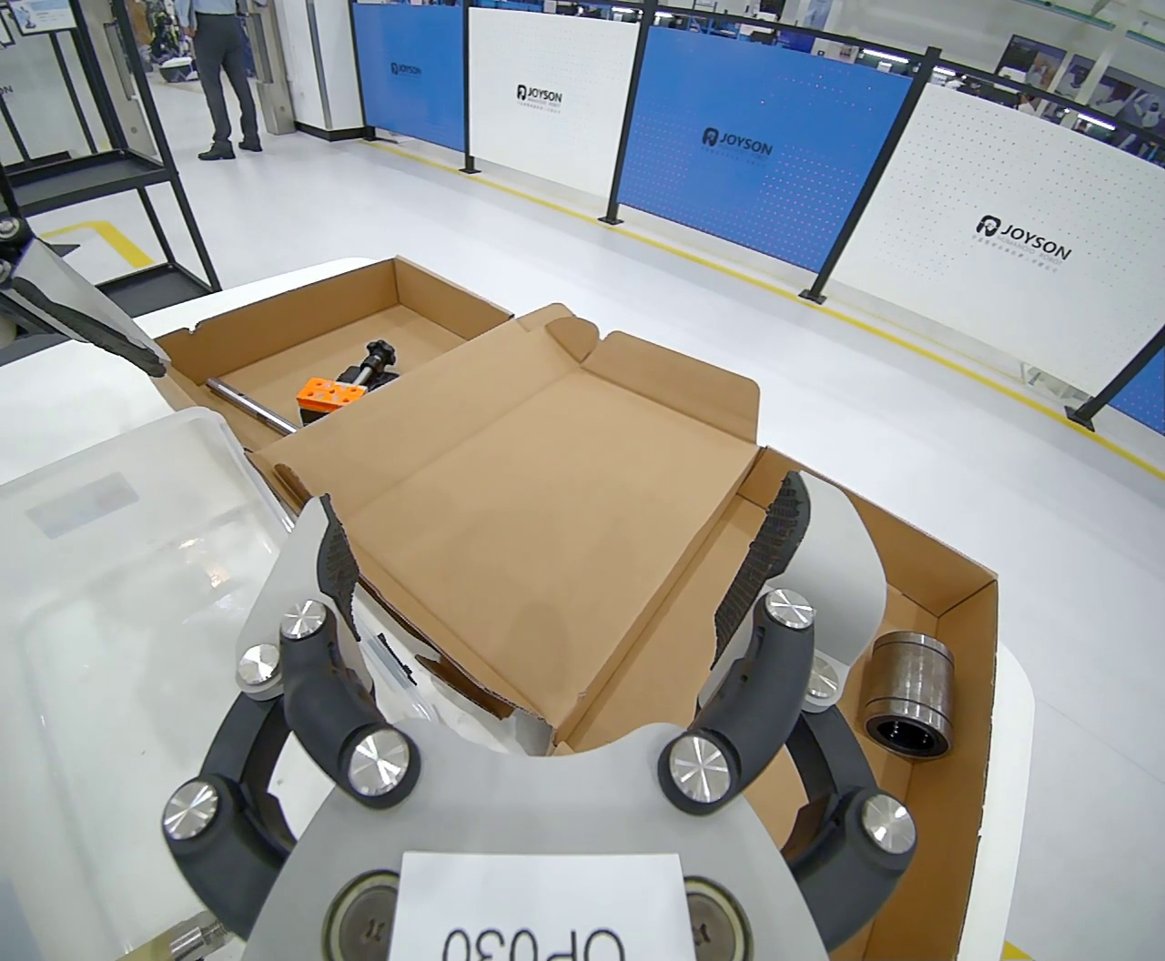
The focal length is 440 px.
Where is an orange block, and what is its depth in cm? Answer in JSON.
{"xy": [330, 394], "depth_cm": 40.7}
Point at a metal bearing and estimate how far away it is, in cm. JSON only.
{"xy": [910, 695], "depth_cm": 27.1}
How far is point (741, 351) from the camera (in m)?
1.939
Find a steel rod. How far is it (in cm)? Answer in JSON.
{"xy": [248, 404], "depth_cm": 44.5}
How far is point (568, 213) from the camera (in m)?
2.871
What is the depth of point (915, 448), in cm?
161.0
